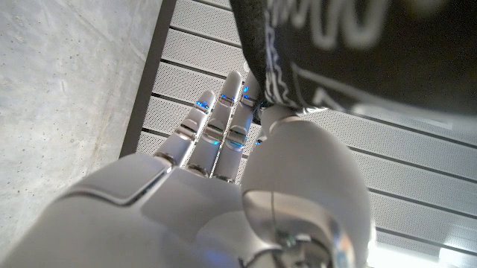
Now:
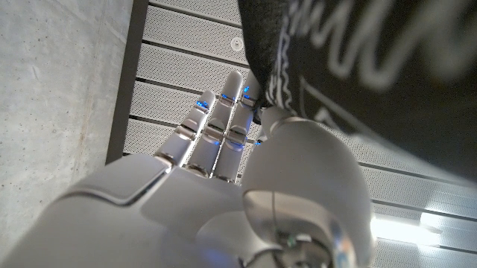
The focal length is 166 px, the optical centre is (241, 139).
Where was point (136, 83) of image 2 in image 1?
[151, 97]
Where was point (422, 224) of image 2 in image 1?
[442, 261]
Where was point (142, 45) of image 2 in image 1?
[160, 64]
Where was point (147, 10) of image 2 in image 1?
[168, 33]
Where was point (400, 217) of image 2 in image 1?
[416, 251]
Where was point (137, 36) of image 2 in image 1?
[156, 55]
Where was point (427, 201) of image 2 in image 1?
[446, 235]
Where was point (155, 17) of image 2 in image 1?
[174, 39]
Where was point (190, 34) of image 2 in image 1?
[205, 55]
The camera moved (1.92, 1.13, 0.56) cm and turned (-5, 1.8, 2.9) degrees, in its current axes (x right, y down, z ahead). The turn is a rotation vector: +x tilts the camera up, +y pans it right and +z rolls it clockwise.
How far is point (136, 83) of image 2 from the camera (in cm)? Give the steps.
In image 1: (151, 97)
Lens distortion: small
Corrected for the turn = (151, 97) rotated by (5, -1.8, -2.9) degrees = (139, 85)
Disparity in x = 139 − 136 = 3 px, too small to triangulate
Depth by eye ≈ 93.4 cm
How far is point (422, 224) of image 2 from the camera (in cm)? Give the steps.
In image 1: (442, 261)
Lens distortion: small, but non-square pixels can throw off triangulation
Depth by eye ≈ 110.1 cm
